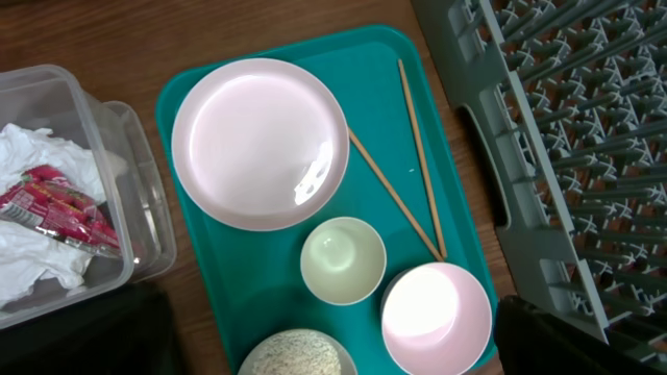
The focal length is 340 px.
- forward distance from fingertips along the gripper's axis to the teal tray at [265, 303]: 20.4cm
- lens-to-white bowl at [344, 254] distance: 37.8cm
- the plate at [261, 144] lateral displacement relative to the gripper: Left 8.1cm
